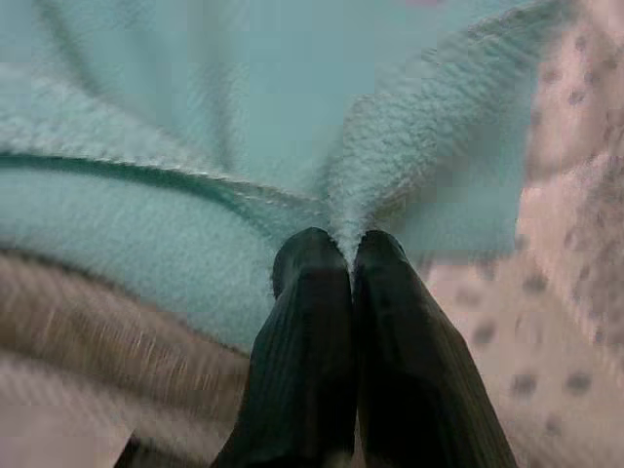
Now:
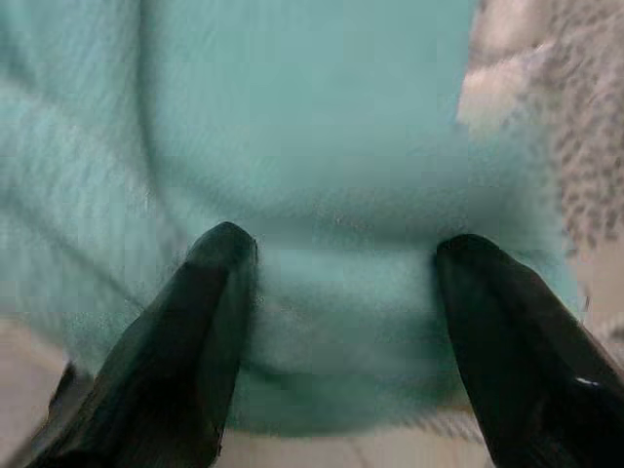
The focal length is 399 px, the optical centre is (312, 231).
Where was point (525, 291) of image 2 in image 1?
on the gripper
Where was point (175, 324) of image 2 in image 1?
on the gripper
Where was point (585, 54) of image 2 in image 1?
out of view
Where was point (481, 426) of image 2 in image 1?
on the gripper
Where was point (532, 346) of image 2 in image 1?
on the gripper
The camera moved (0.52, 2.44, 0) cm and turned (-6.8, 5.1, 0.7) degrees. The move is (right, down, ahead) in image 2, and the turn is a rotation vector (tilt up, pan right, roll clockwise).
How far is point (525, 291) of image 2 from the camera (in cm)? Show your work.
Same point in image 1: it moves with the camera, so can't triangulate
Depth by eye: about 6.8 cm
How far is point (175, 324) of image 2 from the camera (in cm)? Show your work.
Same point in image 1: it moves with the camera, so can't triangulate
Depth by eye: about 6.2 cm
